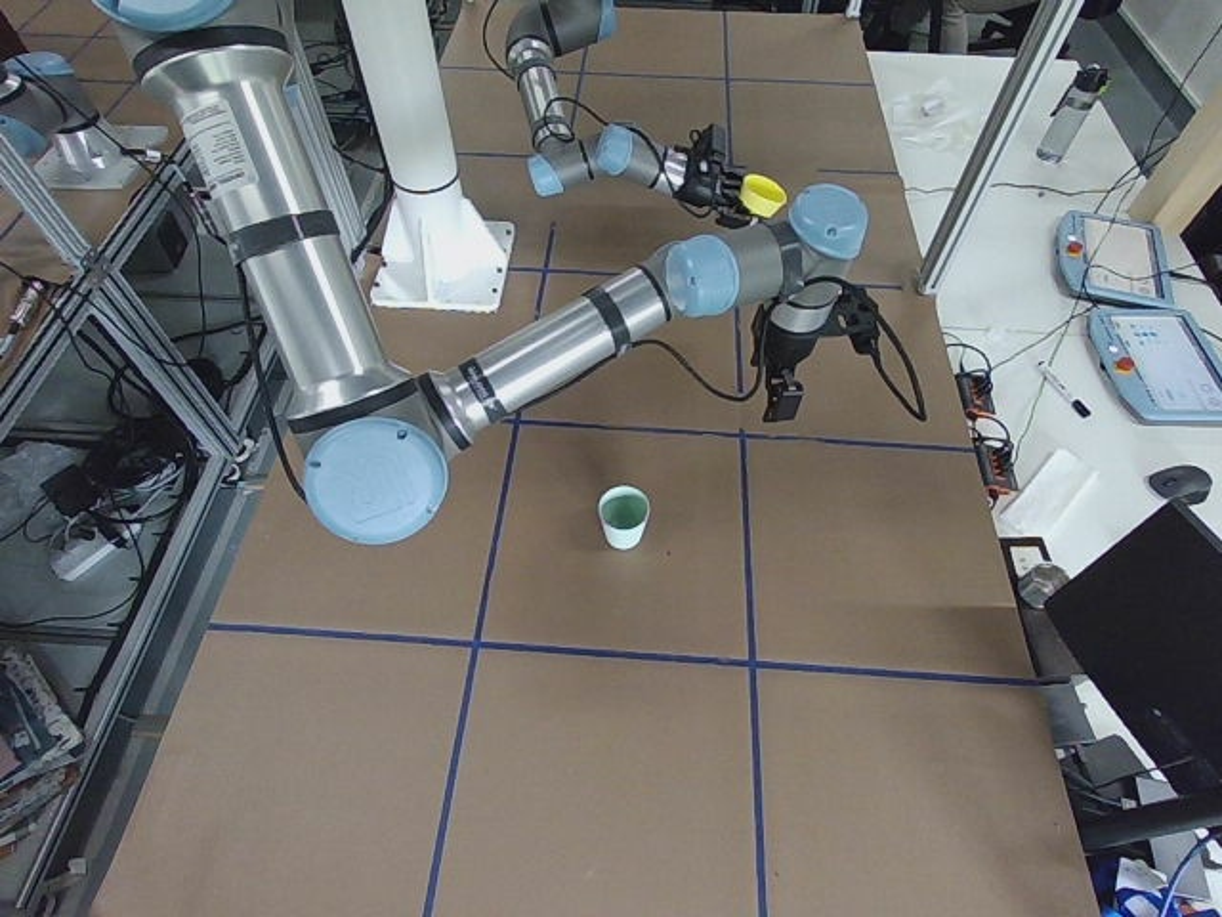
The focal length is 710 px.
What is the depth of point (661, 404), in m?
1.27
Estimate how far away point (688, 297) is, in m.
0.69
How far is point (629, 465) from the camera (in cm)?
119.7
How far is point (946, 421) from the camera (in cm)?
125.5
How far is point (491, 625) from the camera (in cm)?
103.8
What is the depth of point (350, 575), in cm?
108.5
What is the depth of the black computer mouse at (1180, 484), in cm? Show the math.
Edges: (1150, 484), (1209, 484)
Physical size ≈ 10.3 cm
Size in pixels = 1209 − 1150 = 59 px
Distance = focal length × physical size / size in pixels = 710 × 10.3 / 59 = 123.9 cm
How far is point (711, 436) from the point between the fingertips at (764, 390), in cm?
28.2
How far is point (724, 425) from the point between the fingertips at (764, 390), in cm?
29.7
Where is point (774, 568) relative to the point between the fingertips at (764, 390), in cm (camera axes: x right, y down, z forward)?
4.4, 26.4, 13.2
